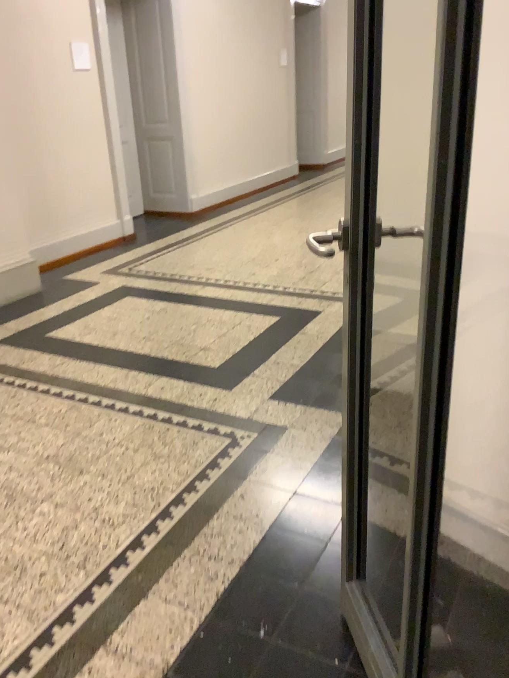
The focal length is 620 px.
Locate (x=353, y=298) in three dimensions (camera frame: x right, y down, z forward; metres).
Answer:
(0.22, -0.09, 1.36)

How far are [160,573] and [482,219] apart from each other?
4.48 ft

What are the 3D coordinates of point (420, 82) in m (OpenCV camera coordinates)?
(0.66, -1.02, 2.45)

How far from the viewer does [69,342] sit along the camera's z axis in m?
3.64

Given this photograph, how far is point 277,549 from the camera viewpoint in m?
1.95

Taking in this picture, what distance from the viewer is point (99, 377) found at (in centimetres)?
318

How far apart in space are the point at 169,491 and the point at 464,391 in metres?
1.10

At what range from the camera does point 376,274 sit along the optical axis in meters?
2.88

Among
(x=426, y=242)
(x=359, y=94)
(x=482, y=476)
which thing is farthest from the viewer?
(x=482, y=476)

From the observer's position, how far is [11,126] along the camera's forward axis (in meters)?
4.42

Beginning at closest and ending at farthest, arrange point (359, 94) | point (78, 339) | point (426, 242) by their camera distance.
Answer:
point (426, 242) → point (359, 94) → point (78, 339)

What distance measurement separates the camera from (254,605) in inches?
68.7

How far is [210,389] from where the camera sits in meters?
3.02

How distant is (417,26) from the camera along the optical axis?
2.35 meters

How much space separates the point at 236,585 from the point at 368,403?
77cm

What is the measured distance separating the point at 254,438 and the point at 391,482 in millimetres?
573

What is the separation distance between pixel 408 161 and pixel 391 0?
61 cm

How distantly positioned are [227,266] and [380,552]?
340cm

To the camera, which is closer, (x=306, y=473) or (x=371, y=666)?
(x=371, y=666)

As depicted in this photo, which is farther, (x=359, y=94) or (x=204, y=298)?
(x=204, y=298)

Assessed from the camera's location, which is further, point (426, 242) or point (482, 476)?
point (482, 476)

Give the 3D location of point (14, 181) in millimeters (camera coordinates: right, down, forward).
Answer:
(-1713, -1124, 4399)

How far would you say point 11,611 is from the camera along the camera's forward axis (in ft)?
5.79
